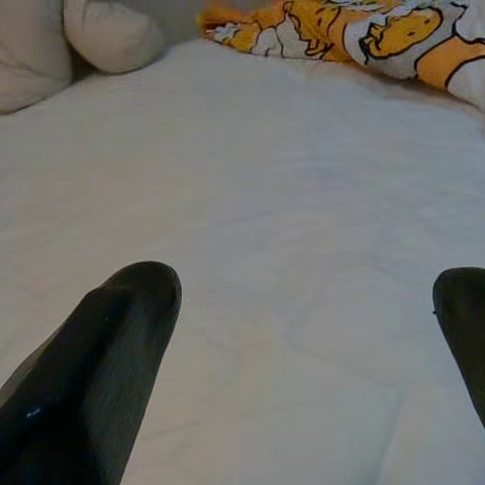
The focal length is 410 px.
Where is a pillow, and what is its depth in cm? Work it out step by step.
Pixel: (119, 39)
Edges: (67, 36), (162, 36)
Size in the image = 162 - 67 = 95 px
Real size: about 21.2 cm
Distance from the camera = focal length * real size / size in the image = 410 * 21.2 / 95 = 91.5 cm
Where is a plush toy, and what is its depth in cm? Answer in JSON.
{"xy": [22, 70], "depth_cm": 92.9}
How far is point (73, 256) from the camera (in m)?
0.463
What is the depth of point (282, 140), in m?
0.569
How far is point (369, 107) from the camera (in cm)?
59.2
